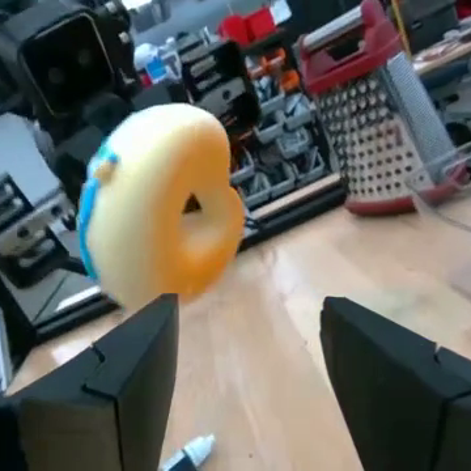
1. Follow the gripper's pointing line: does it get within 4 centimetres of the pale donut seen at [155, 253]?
Yes
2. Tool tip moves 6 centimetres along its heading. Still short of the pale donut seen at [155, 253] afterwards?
No
